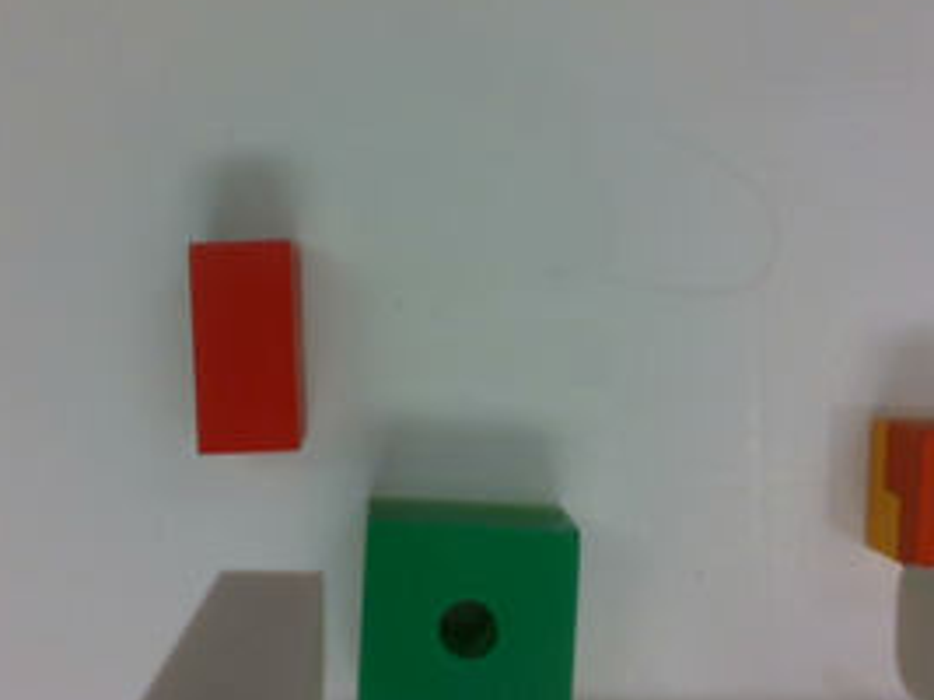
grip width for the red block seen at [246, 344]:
3.0 centimetres.
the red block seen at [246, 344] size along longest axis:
5.8 centimetres.
